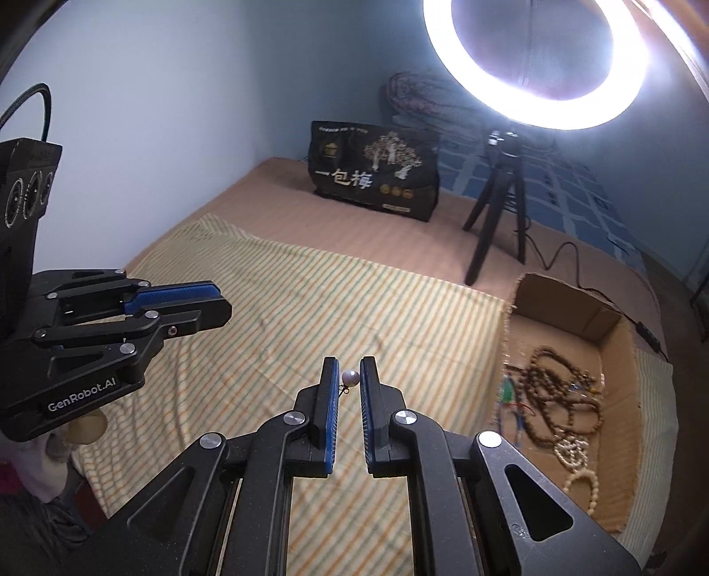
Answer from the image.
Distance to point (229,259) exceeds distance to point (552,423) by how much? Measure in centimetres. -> 19.2
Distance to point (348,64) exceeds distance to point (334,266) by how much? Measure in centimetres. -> 32.1
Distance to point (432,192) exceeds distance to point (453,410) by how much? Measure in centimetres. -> 17.1
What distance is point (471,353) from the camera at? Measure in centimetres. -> 26.0
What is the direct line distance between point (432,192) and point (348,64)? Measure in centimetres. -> 69.9
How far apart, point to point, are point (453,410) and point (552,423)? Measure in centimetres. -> 11.0
